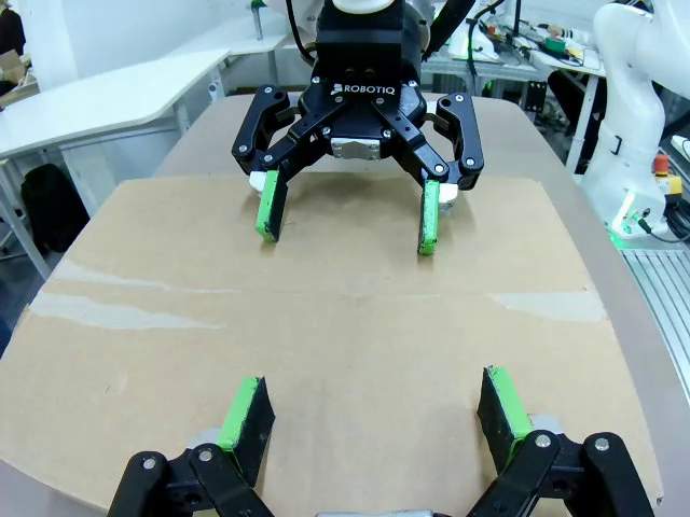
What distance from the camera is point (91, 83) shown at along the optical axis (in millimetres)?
1007

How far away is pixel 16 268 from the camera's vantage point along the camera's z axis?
1678 millimetres

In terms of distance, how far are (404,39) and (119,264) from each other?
8.76 inches

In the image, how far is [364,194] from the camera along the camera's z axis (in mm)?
263

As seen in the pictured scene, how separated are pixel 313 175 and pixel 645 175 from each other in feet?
1.954

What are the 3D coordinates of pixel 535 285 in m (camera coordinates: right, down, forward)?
(0.104, 0.012, 0.198)

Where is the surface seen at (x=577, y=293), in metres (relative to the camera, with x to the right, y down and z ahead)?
(0.130, 0.016, 0.193)

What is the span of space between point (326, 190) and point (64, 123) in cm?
87.6

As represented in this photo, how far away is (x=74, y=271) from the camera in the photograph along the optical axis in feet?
0.706

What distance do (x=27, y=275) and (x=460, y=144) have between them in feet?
7.540

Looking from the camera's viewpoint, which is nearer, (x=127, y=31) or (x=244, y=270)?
(x=244, y=270)

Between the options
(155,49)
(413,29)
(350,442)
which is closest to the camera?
(350,442)

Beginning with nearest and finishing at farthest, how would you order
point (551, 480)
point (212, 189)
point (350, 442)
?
point (551, 480)
point (350, 442)
point (212, 189)

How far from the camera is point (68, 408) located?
0.145m

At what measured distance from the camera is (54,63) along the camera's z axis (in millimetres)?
1160

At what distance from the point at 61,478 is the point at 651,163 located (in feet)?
2.632

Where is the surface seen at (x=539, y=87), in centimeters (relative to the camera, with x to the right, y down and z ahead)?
(82.1, -74.7, 139.8)

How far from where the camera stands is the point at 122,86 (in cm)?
88.5

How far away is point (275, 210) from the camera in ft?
0.740

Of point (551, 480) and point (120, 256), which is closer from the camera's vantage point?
point (551, 480)

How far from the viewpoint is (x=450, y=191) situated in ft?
0.697

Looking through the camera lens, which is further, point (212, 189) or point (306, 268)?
point (212, 189)

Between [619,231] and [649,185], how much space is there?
10.3cm
